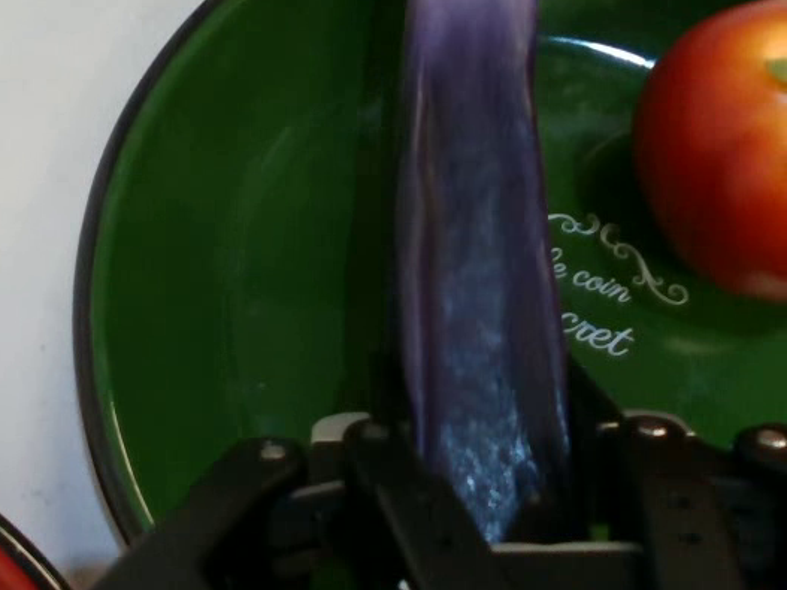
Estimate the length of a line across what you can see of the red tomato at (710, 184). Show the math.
Real size ≈ 6.0 cm
Edge pixels: (710, 18), (710, 278)
Size in the image = 278 − 18 = 260 px
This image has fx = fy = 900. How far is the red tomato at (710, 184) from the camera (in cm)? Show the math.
Distance from the camera = focal length × real size ÷ size in the image = 900 × 6.0 ÷ 260 = 20.8 cm
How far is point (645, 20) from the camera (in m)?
0.258
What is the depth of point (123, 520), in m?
0.188
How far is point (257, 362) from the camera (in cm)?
22.9
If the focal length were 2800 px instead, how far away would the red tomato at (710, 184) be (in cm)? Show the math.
Distance from the camera = focal length × real size ÷ size in the image = 2800 × 6.0 ÷ 260 = 64.6 cm
